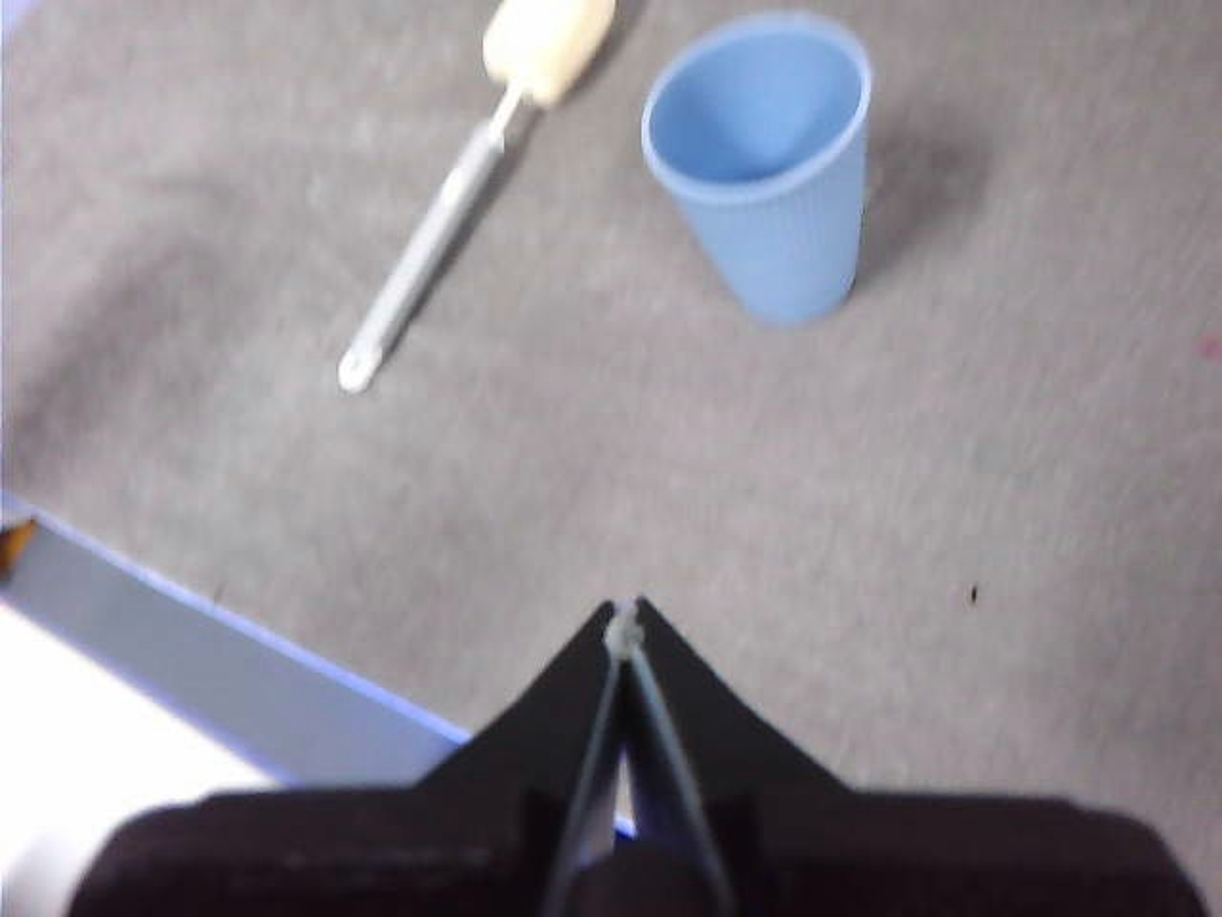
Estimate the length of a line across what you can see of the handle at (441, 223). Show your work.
Physical size ≈ 16.9 cm
Edges: (346, 390), (497, 127)
Size in the image = √((497 − 346)² + (390 − 127)²) = 303 px
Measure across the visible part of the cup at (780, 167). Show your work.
Physical size ≈ 7.8 cm
Edges: (645, 159), (864, 173)
Size in the image = √((864 − 645)² + (173 − 159)²) = 219 px
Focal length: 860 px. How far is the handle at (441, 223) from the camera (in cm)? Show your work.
Distance = focal length × physical size ÷ size in the image = 860 × 16.9 ÷ 303 = 48.0 cm
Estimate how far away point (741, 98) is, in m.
0.34
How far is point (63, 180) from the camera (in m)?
0.62
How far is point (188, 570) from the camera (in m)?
0.44
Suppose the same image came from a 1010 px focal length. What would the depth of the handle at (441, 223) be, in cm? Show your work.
Distance = focal length × physical size ÷ size in the image = 1010 × 16.9 ÷ 303 = 56.3 cm
